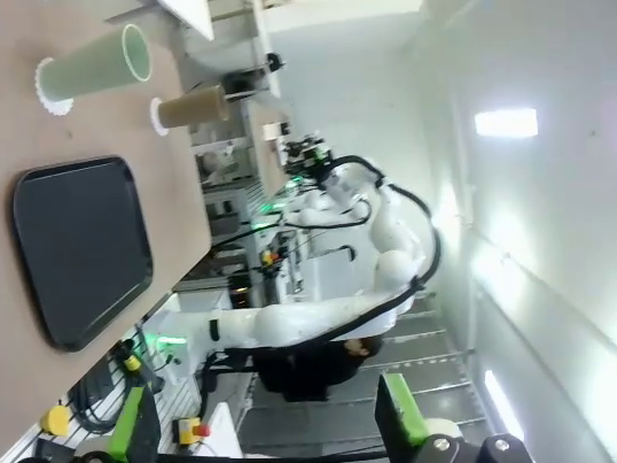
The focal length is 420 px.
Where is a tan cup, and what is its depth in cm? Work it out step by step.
Pixel: (203, 105)
Endpoints: (158, 112), (224, 102)
Size in pixels = sqrt((224 - 158)**2 + (112 - 102)**2) = 67 px
Real size ~ 16.0 cm
Depth = focal length * real size / size in pixels = 420 * 16.0 / 67 = 100.3 cm
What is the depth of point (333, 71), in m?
5.332
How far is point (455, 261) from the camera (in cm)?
464.8
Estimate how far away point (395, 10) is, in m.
3.532
